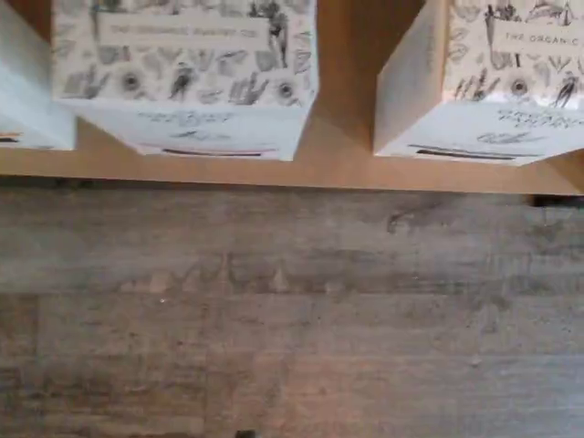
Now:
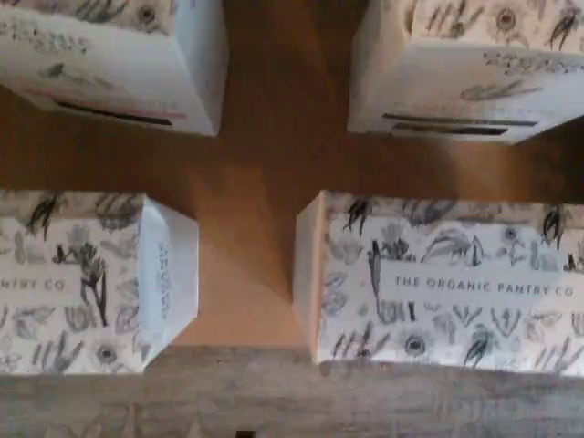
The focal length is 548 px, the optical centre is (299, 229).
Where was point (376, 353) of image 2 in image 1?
[489, 93]
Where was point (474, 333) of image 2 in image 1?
[564, 78]
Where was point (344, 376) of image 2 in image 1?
[407, 233]
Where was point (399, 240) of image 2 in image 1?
[508, 5]
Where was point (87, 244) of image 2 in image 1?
[273, 2]
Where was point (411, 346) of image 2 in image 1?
[516, 87]
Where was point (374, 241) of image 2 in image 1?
[489, 5]
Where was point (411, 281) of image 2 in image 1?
[517, 36]
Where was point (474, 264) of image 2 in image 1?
[566, 24]
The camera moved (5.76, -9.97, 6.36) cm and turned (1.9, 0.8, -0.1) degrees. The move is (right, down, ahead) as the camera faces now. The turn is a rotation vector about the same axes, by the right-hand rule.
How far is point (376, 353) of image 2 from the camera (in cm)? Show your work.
Same point in image 1: (489, 93)
Lens distortion: small
Without the rotation = (489, 93) rotated by (-1.9, -0.8, 0.1) degrees = (479, 113)
Parallax in y = 113 - 353 = -240 px
Pixels from centre = 113 - 229 = -116 px
Depth = (focal length · move down - pixels from centre · move ahead) / parallax = (548 · (-9.97) - (-116) · 6.36) / (-240) = (-5463.56 - (-737.76)) / (-240) = -4725.8 / (-240) = 19.7 cm
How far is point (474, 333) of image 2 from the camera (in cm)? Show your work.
Same point in image 1: (564, 78)
Lens distortion: small
Without the rotation = (564, 78) rotated by (-1.9, -0.8, 0.1) degrees = (553, 99)
Parallax in y = 99 - 333 = -234 px
Pixels from centre = 99 - 229 = -130 px
Depth = (focal length · move down - pixels from centre · move ahead) / parallax = (548 · (-9.97) - (-130) · 6.36) / (-234) = (-5463.56 - (-826.8)) / (-234) = -4636.76 / (-234) = 19.8 cm
